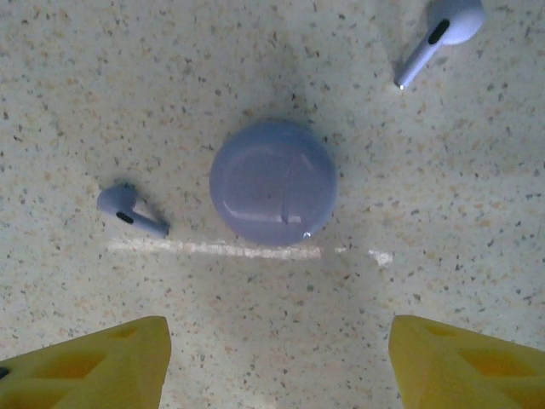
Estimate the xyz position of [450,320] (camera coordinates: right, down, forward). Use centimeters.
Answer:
(8.6, 5.5, 16.0)

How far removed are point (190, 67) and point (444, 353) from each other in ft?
0.403

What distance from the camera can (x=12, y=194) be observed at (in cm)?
15.7

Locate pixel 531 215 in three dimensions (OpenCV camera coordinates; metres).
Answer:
(0.107, 0.003, 0.136)

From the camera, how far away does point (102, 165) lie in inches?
5.78

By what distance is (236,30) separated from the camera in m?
0.121

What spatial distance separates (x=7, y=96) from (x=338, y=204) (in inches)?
5.79

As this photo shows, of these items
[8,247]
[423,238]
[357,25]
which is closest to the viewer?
[357,25]

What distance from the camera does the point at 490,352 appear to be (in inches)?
2.74

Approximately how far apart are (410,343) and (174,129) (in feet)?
0.374

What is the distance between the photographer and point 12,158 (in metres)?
0.150

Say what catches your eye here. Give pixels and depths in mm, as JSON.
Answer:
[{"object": "round purple case", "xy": [272, 181], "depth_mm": 123}]

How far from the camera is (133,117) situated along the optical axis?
13.7 cm

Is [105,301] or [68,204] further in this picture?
[105,301]

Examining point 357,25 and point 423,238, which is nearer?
point 357,25

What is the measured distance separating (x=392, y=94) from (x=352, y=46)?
0.076ft

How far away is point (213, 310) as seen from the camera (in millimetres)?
172

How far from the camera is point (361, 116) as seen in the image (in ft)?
0.421
